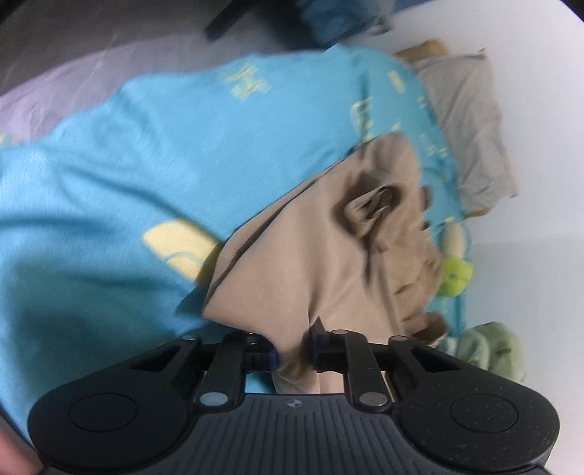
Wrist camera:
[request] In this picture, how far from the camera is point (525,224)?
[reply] 104.3 centimeters.
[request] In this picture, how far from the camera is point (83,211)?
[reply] 11.0 centimeters.
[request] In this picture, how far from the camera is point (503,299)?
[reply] 96.8 centimeters.
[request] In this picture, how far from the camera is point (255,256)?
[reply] 15.6 centimeters.
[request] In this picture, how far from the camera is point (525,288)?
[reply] 92.0 centimeters.
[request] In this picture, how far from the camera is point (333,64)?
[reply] 32.8 centimeters.
